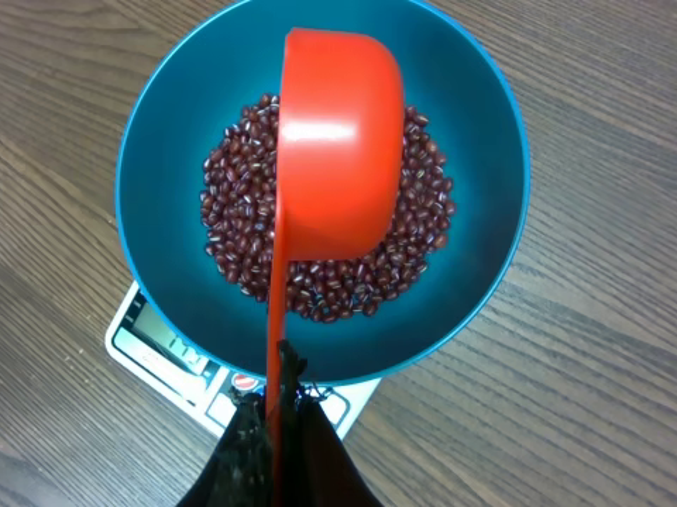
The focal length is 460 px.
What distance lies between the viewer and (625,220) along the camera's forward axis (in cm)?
27.4

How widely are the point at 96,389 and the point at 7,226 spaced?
0.433ft

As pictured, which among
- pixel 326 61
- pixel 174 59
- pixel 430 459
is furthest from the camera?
pixel 430 459

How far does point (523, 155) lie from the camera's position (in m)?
0.175

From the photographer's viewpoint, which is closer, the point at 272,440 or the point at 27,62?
the point at 272,440

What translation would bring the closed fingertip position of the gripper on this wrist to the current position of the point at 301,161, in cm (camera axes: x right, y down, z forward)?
(0.1, -5.5, 0.6)

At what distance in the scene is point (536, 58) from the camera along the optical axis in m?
0.288

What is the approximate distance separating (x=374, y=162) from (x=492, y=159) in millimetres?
110

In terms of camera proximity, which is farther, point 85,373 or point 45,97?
point 45,97

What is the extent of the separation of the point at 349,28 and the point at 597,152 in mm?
166

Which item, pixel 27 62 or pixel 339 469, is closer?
pixel 339 469

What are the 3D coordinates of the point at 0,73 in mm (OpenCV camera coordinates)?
(-249, -133, 310)

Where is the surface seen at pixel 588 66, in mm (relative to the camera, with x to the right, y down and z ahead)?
(148, -111, 286)

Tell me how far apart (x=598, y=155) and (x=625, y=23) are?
0.083m

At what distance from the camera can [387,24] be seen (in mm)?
201

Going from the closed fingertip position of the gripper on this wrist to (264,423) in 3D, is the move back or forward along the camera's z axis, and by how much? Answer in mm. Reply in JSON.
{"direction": "back", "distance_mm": 17}

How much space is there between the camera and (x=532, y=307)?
27.1 cm

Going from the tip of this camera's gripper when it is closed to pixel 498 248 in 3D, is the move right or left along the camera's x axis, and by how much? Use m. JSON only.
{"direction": "right", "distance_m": 0.071}

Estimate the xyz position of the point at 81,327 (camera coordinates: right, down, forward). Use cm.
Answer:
(-17.0, 4.9, 28.5)

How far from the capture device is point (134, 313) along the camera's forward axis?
0.266m

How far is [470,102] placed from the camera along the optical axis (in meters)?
0.201

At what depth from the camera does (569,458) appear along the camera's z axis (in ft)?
0.859

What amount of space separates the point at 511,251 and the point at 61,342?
0.277 meters

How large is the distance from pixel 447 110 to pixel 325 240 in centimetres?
13.5

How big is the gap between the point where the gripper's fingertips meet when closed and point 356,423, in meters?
0.188

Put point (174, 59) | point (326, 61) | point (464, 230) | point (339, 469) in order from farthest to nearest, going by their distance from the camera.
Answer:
point (464, 230) → point (174, 59) → point (326, 61) → point (339, 469)

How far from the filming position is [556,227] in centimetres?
27.6
